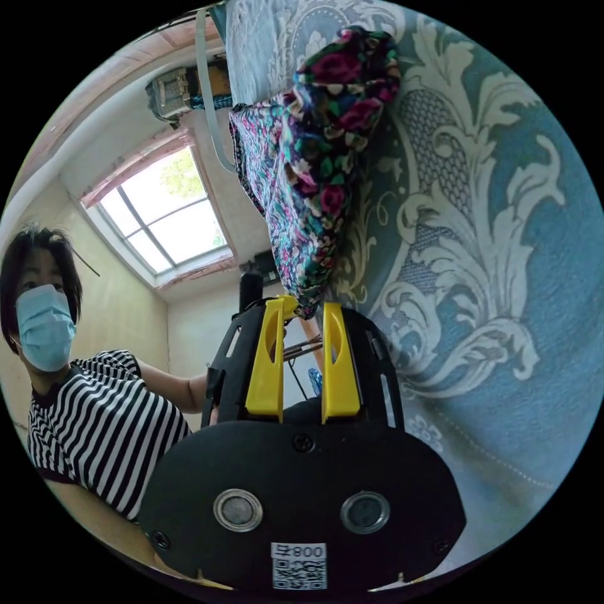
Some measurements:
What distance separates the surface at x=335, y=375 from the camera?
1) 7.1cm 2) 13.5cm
1

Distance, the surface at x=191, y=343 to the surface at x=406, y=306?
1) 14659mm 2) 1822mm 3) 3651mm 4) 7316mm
3

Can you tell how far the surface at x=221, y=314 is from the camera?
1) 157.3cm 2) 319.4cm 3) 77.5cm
2

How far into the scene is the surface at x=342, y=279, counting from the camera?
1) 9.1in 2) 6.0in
2

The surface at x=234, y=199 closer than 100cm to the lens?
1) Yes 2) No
2

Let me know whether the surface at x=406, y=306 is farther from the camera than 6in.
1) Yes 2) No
2

